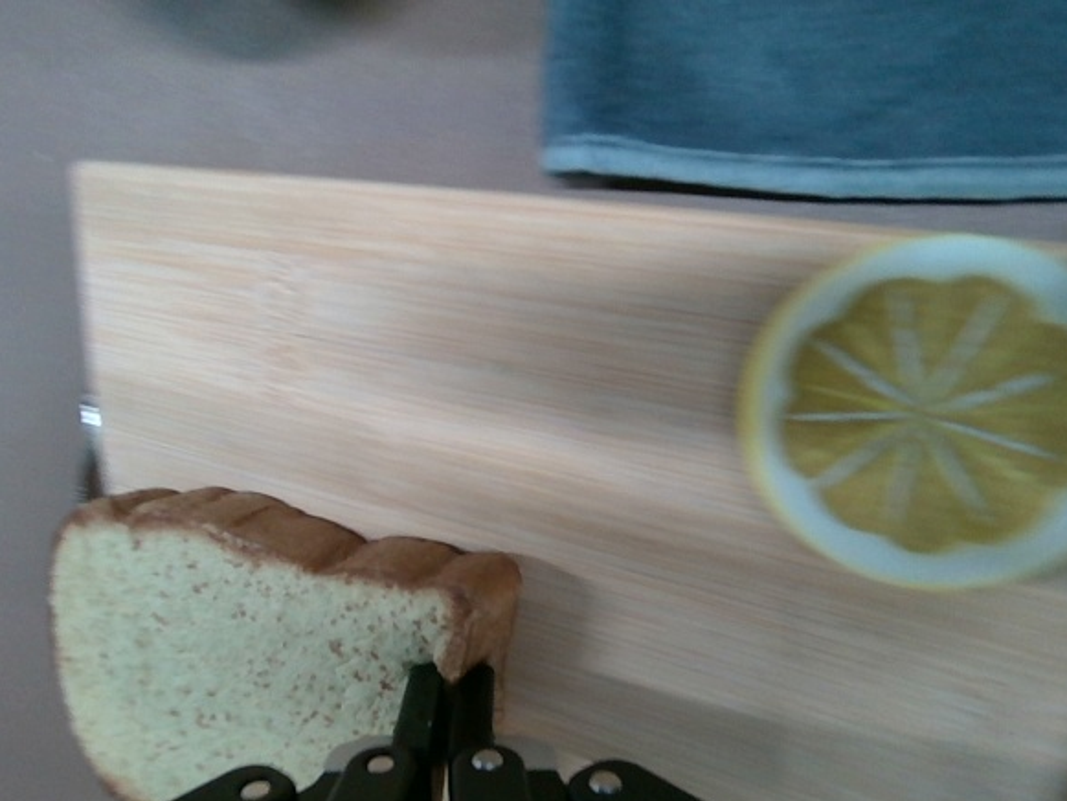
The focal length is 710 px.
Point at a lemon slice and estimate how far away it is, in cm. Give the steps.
Pixel: (913, 408)
Edges: (910, 241), (910, 585)
Apparent size = 585 − 241 = 344 px
True size ≈ 5.9 cm
Depth = focal length × true size ÷ apparent size = 710 × 5.9 ÷ 344 = 12.2 cm
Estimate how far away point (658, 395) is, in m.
0.14
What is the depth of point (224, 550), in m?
0.16
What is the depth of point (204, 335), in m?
0.18
